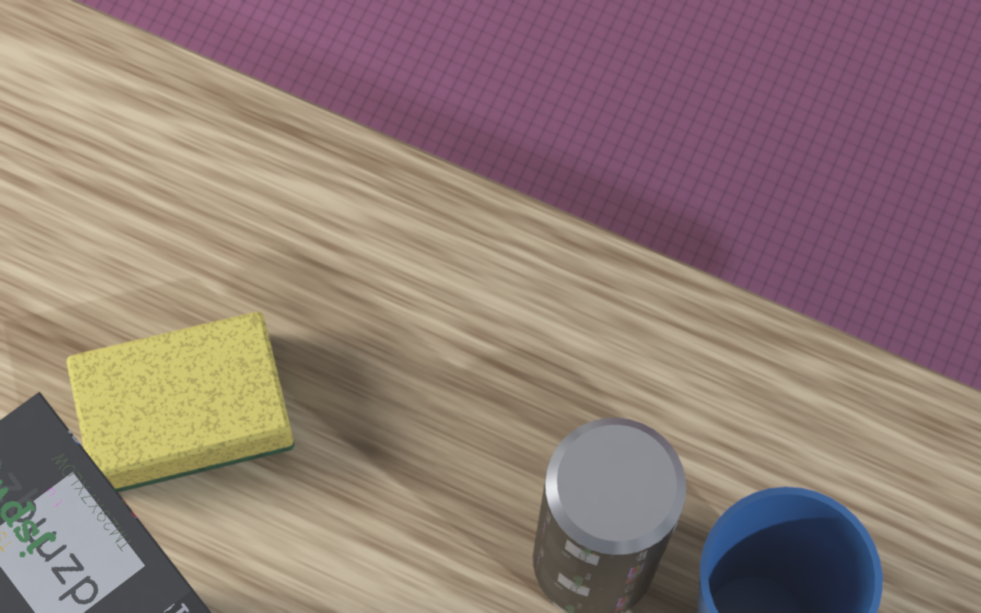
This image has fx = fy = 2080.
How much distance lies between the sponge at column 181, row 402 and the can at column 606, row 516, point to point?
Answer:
Close to 21.5 centimetres.
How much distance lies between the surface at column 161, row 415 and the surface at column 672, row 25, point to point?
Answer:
Close to 108.0 centimetres.
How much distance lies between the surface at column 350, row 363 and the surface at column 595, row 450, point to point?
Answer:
Close to 18.4 centimetres.
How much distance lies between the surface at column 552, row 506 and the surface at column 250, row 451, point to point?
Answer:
Close to 17.9 centimetres.
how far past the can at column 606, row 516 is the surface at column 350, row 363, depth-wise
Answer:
It's 15.9 centimetres farther away.
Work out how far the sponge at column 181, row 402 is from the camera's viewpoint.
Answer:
It's roughly 89.0 centimetres from the lens.
